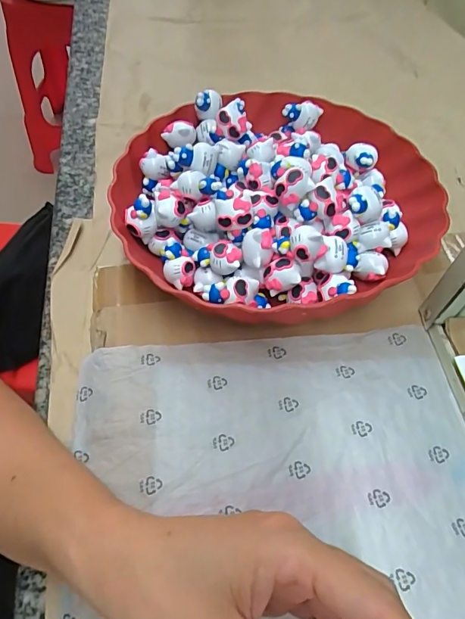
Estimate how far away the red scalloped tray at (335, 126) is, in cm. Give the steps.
Endpoints: (109, 207), (447, 207)
True size ~ 26.3 cm
Apparent size = 447 - 109 = 338 px
Focal length ~ 430 px
Distance = focal length * true size / apparent size = 430 * 26.3 / 338 = 33.5 cm
